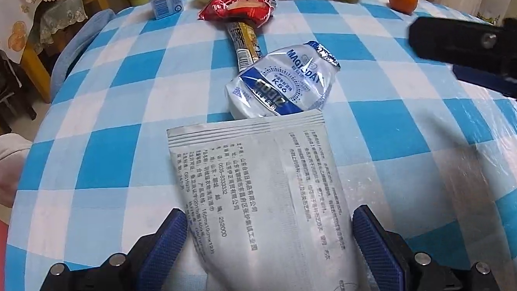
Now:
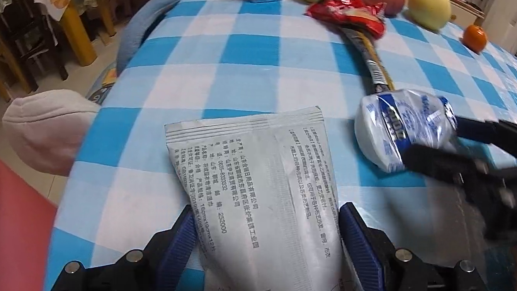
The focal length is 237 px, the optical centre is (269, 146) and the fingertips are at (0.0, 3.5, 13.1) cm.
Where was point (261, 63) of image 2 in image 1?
[148, 77]
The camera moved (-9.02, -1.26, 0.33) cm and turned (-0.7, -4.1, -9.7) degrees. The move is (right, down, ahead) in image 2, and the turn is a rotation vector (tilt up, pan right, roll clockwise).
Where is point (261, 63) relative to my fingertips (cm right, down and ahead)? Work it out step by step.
Match in image 1: (148, 77)
Lens distortion: too large to triangulate
Depth by eye ≈ 21.0 cm
Right of the camera ≈ -0.7 cm
Down from the camera ≈ -7.7 cm
From the fingertips = (right, down, depth) − fingertips = (-0.7, -7.7, 21.0) − (0.0, 3.5, 13.1) = (-0.7, -11.2, 7.9) cm
Between the fingers? no
